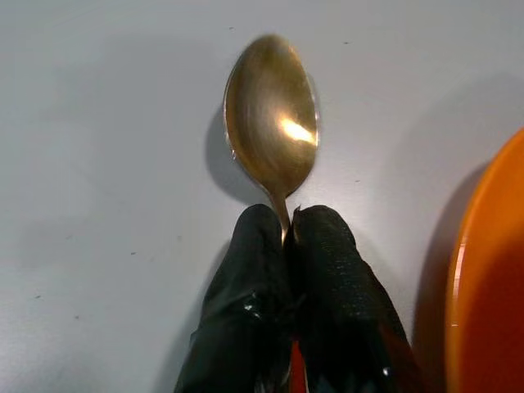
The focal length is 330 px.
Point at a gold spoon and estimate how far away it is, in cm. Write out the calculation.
Pixel: (272, 110)
Endpoints: (226, 135), (318, 130)
Apparent span = √((318 - 226)² + (135 - 130)²) = 92 px
Real span ≈ 3.0 cm
Depth = focal length × real span / apparent span = 330 × 3.0 / 92 = 10.8 cm
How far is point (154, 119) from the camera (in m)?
0.12
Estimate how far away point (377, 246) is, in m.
0.11
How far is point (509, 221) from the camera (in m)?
0.09
